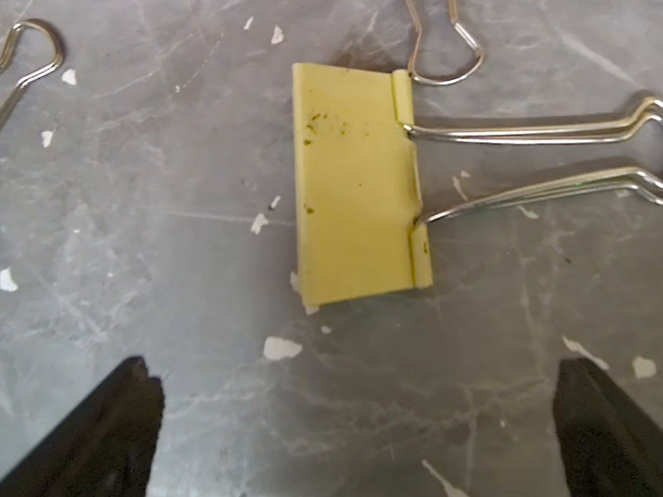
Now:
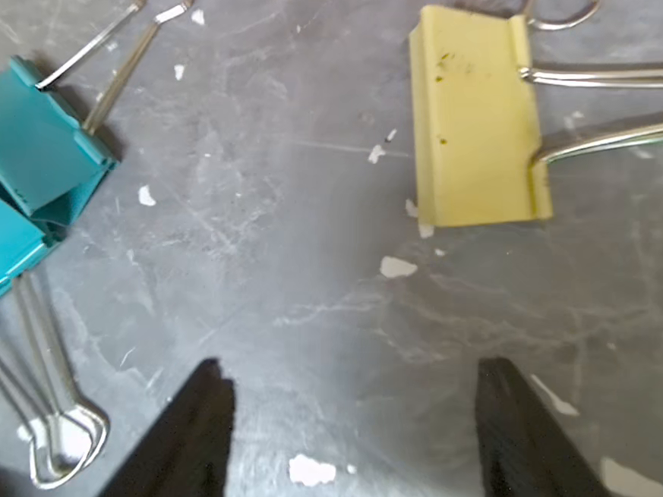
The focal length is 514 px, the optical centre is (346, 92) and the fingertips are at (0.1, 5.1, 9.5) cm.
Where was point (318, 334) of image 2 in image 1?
[196, 429]
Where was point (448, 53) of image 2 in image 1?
[319, 114]
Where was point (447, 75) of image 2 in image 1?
[317, 138]
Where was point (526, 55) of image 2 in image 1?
[409, 113]
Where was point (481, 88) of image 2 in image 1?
[358, 149]
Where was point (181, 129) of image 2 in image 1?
[48, 202]
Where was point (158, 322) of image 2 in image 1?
[18, 426]
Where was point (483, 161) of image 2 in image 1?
[361, 228]
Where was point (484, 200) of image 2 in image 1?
[364, 271]
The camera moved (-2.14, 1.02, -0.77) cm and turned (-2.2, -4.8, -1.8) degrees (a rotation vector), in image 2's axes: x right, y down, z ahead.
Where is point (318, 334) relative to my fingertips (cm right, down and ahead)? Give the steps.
In image 1: (196, 429)
Lens distortion: small
Without the rotation = (196, 429) rotated by (2.2, 4.8, 1.8) degrees = (235, 391)
Disparity in x = 235 − 318 = -83 px
Pixels from centre = 235 − 346 = -111 px
Depth = (focal length × move right − pixels from centre × move ahead) / disparity = (514 × (-2.14) − (-111) × (-0.77)) / (-83) = (-1099.96 − 85.47) / (-83) = -1185.43 / (-83) = 14.3 cm
Right of the camera ≈ -0.8 cm
Down from the camera ≈ 6.3 cm
Offset = (right, down, depth) − fingertips = (-0.8, 6.3, 14.3) − (0.1, 5.1, 9.5) = (-0.9, 1.2, 4.8) cm
If I closed now, would that point be between the fingertips? no
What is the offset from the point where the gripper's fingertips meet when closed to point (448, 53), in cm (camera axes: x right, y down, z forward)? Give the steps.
In image 1: (319, 114)
Lens distortion: small
Without the rotation = (319, 114) rotated by (2.2, 4.8, 1.8) degrees = (362, 94)
Disparity in x = 362 − 448 = -86 px
Pixels from centre = 362 − 346 = 16 px
Depth = (focal length × move right − pixels from centre × move ahead) / disparity = (514 × (-2.14) − 16 × (-0.77)) / (-86) = (-1099.96 − (-12.32)) / (-86) = -1087.64 / (-86) = 12.6 cm
Right of the camera = (x − centre x) × depth / focal length = (448 − 346) × 12.6 / 514 = 2.5 cm
Down from the camera = (y − centre y) × depth / focal length = (53 − 92) × 12.6 / 514 = -1.0 cm
Offset = (right, down, depth) − fingertips = (2.5, -1.0, 12.6) − (0.1, 5.1, 9.5) = (2.4, -6.1, 3.1) cm
If I closed now, would that point be between the fingertips? no
